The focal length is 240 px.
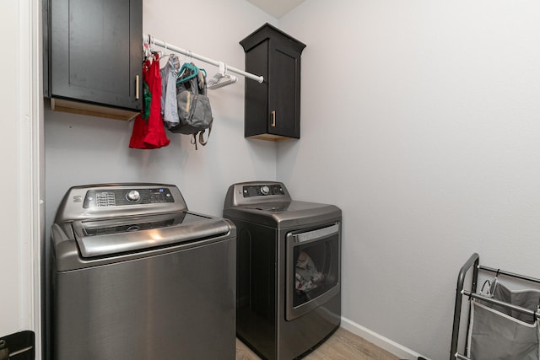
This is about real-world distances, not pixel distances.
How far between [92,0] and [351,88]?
162 cm

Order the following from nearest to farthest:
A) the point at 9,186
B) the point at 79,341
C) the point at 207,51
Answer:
1. the point at 9,186
2. the point at 79,341
3. the point at 207,51

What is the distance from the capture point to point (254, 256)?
1609 mm

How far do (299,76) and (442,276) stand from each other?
1862mm

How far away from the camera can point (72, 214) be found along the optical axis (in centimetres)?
117

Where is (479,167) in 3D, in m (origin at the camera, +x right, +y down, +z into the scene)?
(1.12, -0.07, 1.29)

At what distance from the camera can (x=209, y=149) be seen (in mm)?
1944

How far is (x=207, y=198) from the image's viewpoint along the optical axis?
1942 millimetres

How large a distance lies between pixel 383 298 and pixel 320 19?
7.36 feet

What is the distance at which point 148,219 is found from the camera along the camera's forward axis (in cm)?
126

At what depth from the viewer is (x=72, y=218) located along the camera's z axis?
116cm

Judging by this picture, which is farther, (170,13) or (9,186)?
(170,13)

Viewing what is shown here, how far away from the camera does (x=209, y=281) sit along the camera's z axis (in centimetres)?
111

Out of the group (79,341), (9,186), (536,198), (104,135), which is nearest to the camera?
(9,186)

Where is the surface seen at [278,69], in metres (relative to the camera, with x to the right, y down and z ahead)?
(0.07, -0.92, 2.00)

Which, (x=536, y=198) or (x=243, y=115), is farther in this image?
(x=243, y=115)

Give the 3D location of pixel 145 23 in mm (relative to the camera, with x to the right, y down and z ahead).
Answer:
(-826, -1042, 1598)

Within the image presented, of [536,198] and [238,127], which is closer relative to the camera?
[536,198]

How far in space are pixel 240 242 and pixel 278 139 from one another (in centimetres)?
107

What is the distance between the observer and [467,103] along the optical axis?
1.32 metres

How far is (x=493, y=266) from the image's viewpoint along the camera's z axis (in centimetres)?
125

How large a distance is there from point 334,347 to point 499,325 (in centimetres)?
99

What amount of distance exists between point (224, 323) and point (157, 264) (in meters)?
0.49
